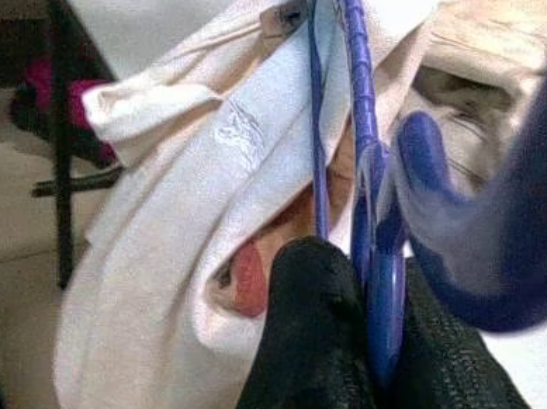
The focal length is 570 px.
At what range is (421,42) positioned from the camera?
0.532ft

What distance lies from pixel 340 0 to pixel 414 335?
109mm

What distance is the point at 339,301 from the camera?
7.0 centimetres

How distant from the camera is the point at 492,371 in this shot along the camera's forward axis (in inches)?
2.39

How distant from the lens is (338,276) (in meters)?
0.075

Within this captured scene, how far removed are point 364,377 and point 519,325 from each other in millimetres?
18

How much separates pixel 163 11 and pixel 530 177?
44.9 cm

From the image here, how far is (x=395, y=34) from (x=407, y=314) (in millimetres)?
107

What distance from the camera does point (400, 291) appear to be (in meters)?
0.067

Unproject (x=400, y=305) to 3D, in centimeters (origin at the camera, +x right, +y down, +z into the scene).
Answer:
(1.5, 1.2, 6.7)

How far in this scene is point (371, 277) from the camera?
0.069 meters

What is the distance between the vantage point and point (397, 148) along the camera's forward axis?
63mm

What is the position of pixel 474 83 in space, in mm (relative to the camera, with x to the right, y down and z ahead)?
(142, -85, 396)

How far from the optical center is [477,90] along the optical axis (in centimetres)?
39.2

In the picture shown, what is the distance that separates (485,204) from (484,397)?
0.021 m

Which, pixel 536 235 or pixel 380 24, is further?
pixel 380 24

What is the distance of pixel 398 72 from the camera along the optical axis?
0.525 ft

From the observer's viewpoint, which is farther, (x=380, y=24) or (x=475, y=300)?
(x=380, y=24)

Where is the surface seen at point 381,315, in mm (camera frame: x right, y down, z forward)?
(13, 13, 66)
